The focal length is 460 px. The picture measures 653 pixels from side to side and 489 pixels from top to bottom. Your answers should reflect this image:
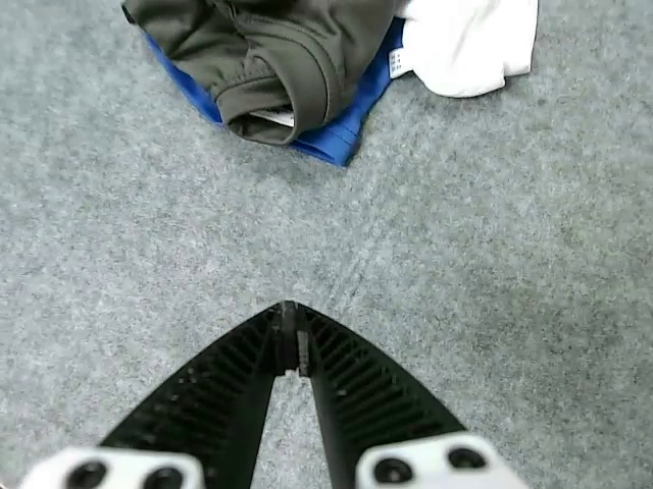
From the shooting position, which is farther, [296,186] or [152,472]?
[296,186]

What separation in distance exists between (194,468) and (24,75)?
0.321 m

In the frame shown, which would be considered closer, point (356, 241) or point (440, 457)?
point (440, 457)

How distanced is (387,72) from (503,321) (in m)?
0.144

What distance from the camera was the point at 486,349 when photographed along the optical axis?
233mm

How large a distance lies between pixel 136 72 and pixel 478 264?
0.759 feet

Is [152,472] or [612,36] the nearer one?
[152,472]

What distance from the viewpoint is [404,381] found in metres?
0.097

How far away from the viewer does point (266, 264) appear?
0.258 meters

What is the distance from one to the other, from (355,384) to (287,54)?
0.174 metres

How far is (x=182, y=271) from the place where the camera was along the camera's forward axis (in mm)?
267

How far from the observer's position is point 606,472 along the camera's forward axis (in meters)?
0.216

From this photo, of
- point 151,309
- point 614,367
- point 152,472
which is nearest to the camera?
point 152,472

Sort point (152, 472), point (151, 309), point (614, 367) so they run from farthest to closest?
point (151, 309)
point (614, 367)
point (152, 472)

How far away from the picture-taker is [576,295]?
9.02 inches

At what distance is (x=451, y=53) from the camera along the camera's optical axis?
237 mm

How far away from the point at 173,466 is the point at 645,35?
29.3 centimetres

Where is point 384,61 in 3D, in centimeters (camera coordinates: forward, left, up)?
(25.3, -3.7, 9.7)

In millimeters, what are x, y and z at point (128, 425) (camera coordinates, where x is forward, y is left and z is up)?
(84, 34, -33)

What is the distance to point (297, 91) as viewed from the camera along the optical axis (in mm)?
219

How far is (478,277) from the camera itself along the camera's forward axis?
0.238m

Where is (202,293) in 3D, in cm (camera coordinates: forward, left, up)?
(26.3, 6.4, -3.1)

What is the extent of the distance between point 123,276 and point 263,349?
0.189 metres
